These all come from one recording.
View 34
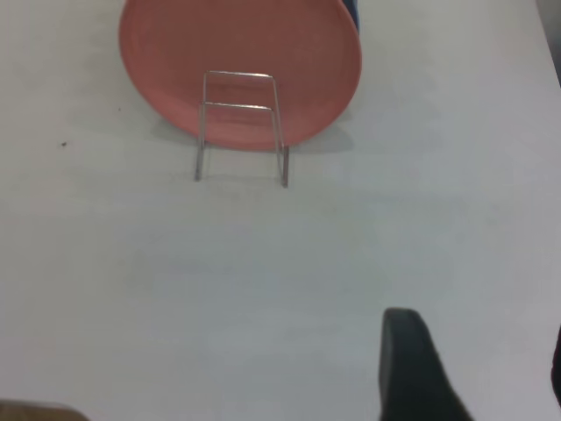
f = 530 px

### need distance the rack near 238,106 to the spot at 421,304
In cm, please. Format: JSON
{"answer_cm": 24.8}

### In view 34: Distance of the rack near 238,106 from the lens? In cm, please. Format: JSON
{"answer_cm": 51.4}

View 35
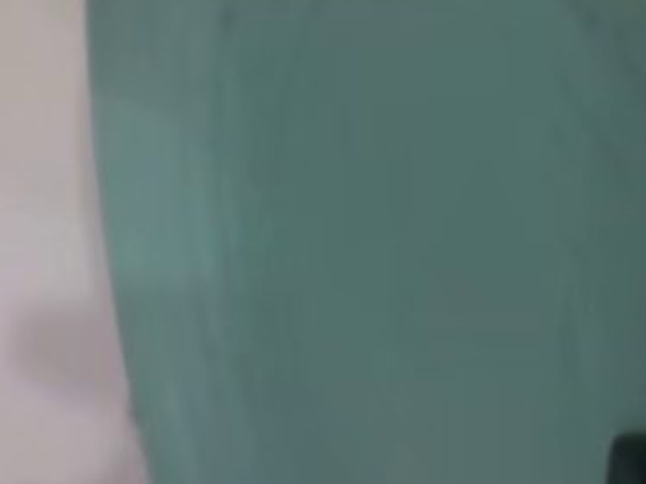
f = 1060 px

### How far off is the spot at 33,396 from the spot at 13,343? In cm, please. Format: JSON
{"answer_cm": 2.0}

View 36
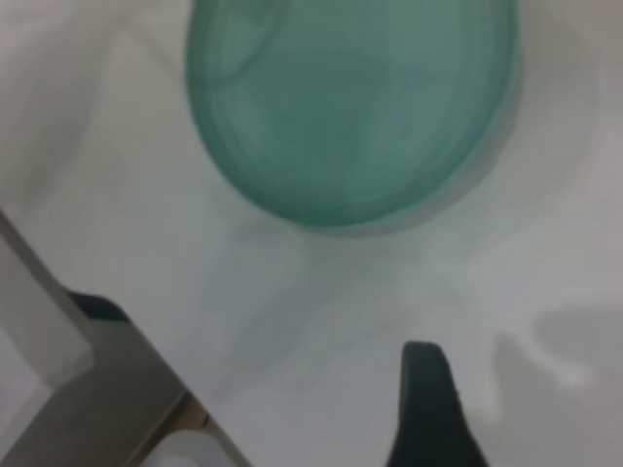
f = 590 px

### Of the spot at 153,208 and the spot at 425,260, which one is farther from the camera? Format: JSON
{"answer": "spot at 153,208"}

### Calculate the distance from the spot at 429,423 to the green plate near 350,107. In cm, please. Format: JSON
{"answer_cm": 31.9}

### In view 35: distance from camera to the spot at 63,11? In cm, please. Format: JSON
{"answer_cm": 38.2}

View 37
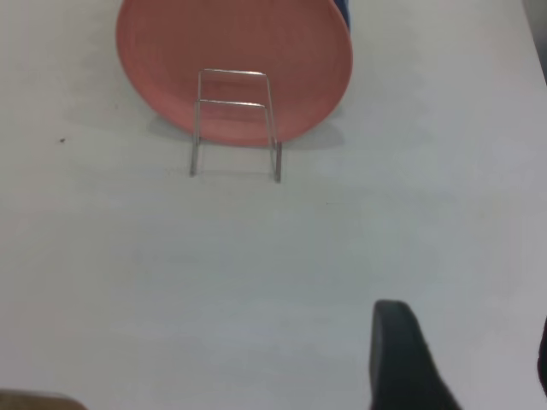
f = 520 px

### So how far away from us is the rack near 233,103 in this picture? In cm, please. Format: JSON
{"answer_cm": 51.8}

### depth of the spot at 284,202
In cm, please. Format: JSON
{"answer_cm": 49.9}

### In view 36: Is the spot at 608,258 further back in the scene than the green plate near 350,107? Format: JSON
{"answer": false}

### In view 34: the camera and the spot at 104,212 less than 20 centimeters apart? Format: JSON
{"answer": false}

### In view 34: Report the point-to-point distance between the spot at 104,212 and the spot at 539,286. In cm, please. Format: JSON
{"answer_cm": 39.1}

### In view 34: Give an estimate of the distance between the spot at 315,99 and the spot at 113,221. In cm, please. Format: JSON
{"answer_cm": 21.7}

